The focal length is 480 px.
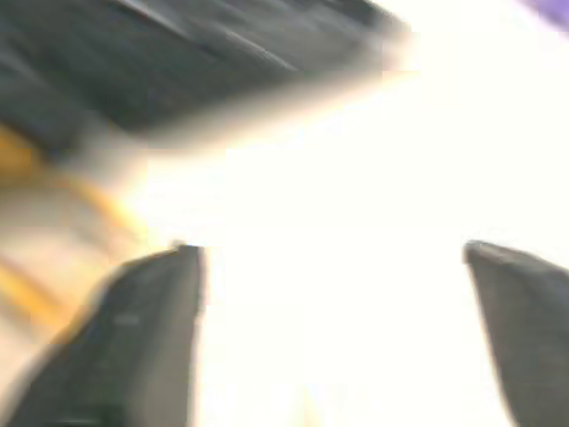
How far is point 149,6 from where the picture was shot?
260 mm

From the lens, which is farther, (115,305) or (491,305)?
(491,305)

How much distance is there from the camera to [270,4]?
29.9 centimetres

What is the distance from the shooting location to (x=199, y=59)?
0.237 meters

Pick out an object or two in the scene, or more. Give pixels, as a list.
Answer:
- case [98, 50]

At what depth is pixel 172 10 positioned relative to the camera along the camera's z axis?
0.863 ft

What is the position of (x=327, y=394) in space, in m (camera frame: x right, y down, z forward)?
(0.013, 0.056, 0.148)

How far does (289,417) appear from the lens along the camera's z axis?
14.1cm

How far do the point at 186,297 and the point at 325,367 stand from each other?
8.4 centimetres

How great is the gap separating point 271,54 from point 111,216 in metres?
0.136

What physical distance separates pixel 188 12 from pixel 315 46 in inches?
2.88

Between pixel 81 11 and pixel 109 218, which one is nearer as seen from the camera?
pixel 109 218

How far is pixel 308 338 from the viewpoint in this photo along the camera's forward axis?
0.527 feet

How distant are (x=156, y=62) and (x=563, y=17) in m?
0.431

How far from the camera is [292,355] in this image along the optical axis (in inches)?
6.11

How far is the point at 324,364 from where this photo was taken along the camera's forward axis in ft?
0.510

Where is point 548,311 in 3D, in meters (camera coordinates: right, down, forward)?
(0.039, 0.015, 0.070)

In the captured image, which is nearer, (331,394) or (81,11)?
(331,394)
